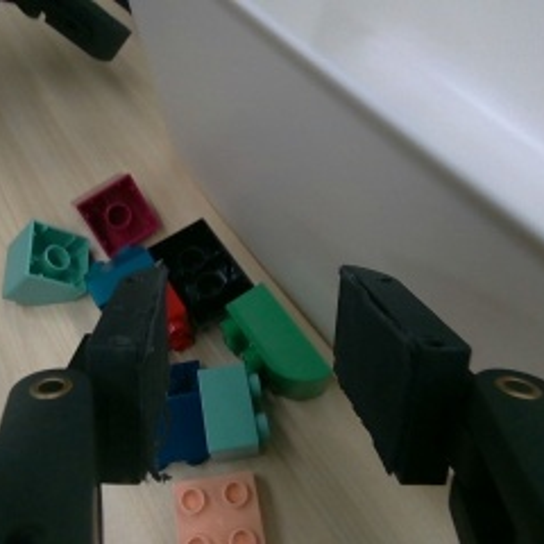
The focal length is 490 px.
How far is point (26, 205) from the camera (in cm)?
28.2
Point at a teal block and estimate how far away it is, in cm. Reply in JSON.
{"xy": [48, 255], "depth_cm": 24.4}
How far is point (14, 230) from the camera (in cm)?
27.5
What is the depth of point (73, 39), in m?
0.260
